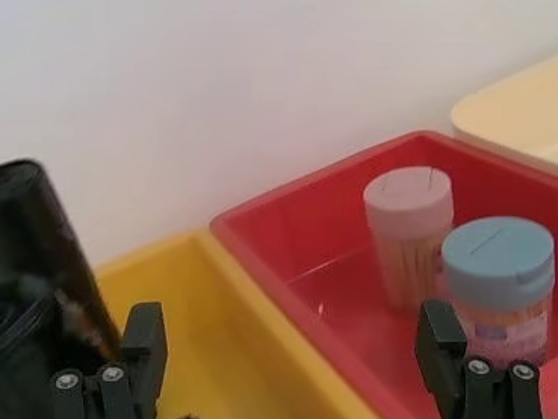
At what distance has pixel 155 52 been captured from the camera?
43.1cm

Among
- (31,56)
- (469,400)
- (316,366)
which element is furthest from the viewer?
(31,56)

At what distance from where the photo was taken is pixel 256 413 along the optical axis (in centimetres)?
35.0

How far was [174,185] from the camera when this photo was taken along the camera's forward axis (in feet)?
1.552

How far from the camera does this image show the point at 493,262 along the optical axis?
284mm

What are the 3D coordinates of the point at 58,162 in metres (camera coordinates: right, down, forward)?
(-0.159, -0.033, 0.433)

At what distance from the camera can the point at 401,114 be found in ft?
1.738

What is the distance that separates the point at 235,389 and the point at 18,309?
9.02 inches

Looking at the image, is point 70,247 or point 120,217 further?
point 120,217

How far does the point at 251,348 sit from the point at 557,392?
199 millimetres

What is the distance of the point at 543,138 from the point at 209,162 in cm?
30.6

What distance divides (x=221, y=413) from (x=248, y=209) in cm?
15.9

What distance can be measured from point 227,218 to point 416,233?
14.4 cm

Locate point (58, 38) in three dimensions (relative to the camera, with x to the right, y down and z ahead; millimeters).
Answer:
(-145, -112, 403)

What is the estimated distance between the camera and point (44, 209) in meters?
0.298

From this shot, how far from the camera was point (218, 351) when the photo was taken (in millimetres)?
411

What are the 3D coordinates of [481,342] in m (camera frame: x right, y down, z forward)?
(0.102, 0.067, 0.295)

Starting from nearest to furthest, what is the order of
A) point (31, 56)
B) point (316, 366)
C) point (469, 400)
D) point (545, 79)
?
point (469, 400), point (316, 366), point (31, 56), point (545, 79)

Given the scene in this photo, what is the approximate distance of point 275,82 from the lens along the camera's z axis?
473mm

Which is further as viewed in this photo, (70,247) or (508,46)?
(508,46)

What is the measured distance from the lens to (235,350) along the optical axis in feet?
1.337

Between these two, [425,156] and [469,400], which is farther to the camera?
[425,156]

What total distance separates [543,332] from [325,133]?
0.856 ft
